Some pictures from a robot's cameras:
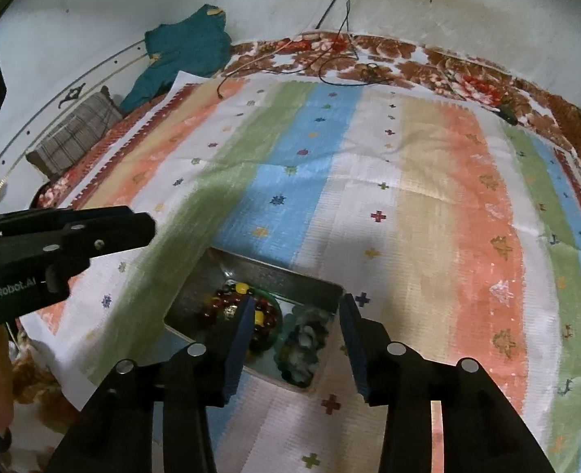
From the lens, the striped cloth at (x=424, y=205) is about 31 centimetres away.
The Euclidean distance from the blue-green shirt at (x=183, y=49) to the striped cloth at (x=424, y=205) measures 99 centimetres.
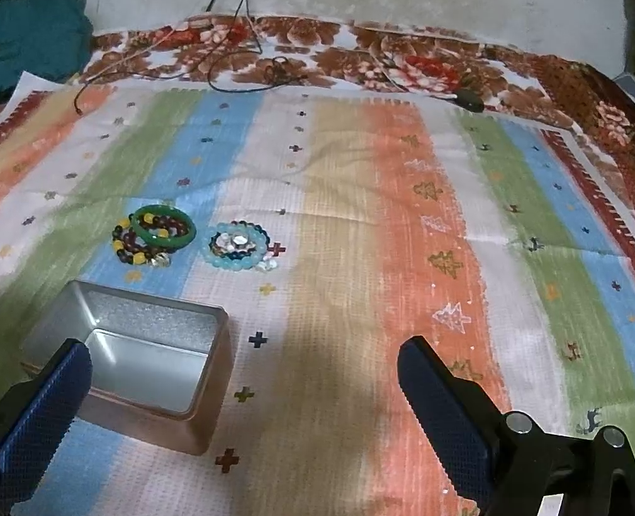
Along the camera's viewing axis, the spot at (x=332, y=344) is 33 centimetres out.
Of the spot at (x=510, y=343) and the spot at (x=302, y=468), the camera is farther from the spot at (x=510, y=343).
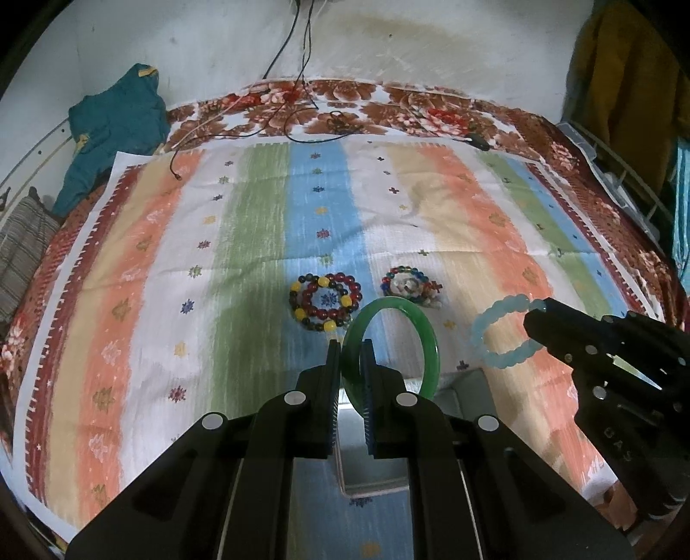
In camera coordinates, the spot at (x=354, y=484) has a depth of 20 centimetres.
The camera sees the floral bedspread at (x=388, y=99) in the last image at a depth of 71 centimetres.
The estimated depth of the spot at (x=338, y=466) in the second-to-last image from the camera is 25 centimetres.
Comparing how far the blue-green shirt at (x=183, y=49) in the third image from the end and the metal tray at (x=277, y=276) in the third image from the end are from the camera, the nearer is the metal tray.
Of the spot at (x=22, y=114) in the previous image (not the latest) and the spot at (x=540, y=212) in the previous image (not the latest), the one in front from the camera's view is the spot at (x=540, y=212) in the previous image (not the latest).
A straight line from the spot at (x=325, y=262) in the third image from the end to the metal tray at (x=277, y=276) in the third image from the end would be 8 centimetres long.
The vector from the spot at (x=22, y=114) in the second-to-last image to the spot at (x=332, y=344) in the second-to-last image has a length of 83 centimetres.
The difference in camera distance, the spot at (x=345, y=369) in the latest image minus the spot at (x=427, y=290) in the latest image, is -22 centimetres.
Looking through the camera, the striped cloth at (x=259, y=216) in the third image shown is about 41 centimetres away.
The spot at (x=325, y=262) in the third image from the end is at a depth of 28 centimetres.
